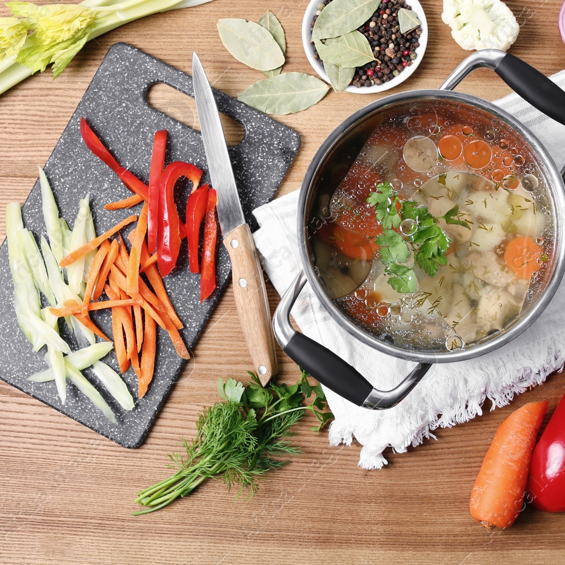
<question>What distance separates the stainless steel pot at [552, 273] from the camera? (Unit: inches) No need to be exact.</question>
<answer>roughly 21 in</answer>
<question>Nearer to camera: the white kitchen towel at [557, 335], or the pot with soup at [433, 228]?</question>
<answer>the pot with soup</answer>
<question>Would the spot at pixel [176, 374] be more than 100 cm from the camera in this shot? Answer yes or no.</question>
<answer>no</answer>
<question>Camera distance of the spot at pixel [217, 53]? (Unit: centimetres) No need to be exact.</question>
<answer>roughly 66 cm</answer>
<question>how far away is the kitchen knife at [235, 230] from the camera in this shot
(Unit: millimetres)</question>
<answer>roughly 616 mm</answer>
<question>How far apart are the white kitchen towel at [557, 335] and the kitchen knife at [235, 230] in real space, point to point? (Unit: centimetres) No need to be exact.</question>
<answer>roughly 27 cm</answer>
